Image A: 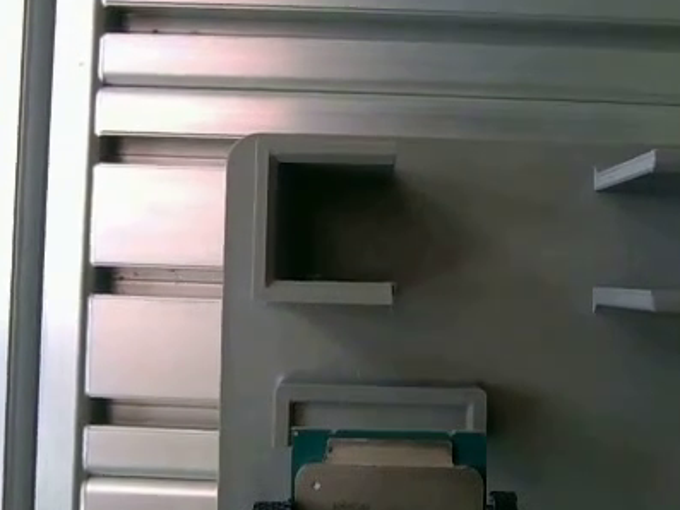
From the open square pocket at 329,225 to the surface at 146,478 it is 96 millimetres.
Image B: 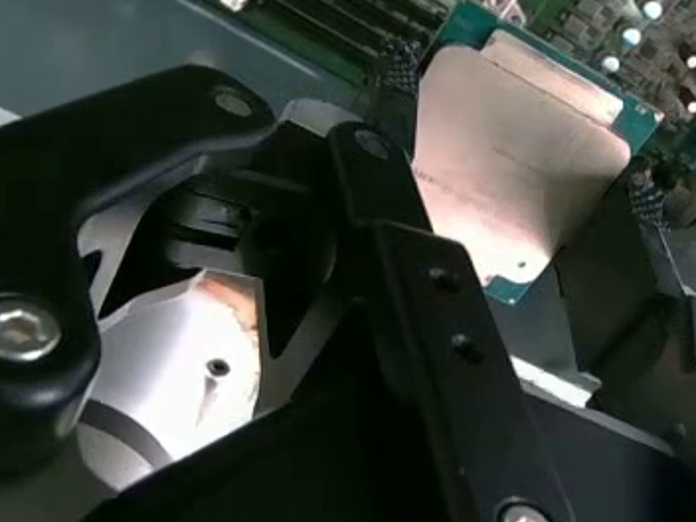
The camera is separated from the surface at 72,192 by 83 millimetres.
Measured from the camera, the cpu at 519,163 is 144 millimetres away.
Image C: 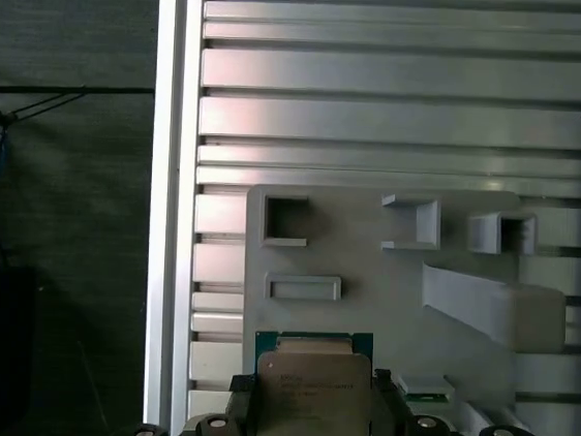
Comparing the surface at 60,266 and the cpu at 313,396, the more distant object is the surface at 60,266.
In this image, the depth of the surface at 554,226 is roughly 332 millimetres.
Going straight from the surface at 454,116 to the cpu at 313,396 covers 269 millimetres.
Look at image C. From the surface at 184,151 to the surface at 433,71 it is 214 millimetres.
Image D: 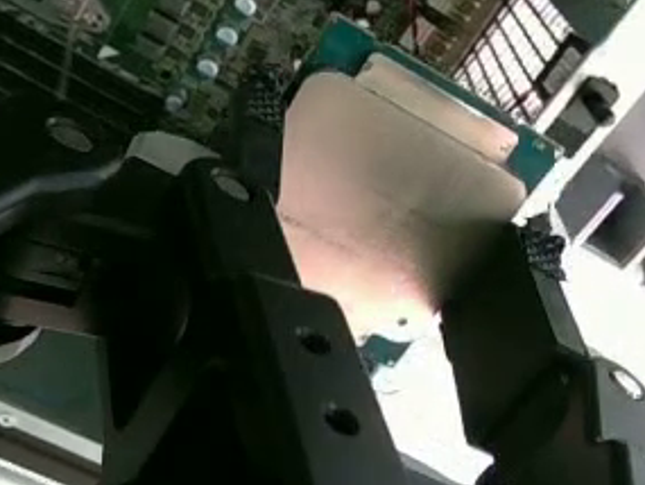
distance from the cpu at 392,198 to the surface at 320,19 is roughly 211 millimetres
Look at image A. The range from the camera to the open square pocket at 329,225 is 199 millimetres.
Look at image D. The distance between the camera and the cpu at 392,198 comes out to 147 millimetres.
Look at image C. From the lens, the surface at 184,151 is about 336 millimetres away.
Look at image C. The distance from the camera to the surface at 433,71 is 337 millimetres.
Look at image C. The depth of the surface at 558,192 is 333 millimetres.
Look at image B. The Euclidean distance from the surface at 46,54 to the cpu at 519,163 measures 204 millimetres.
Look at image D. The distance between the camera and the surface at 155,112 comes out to 359 millimetres.
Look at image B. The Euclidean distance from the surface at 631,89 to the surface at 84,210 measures 308 millimetres.
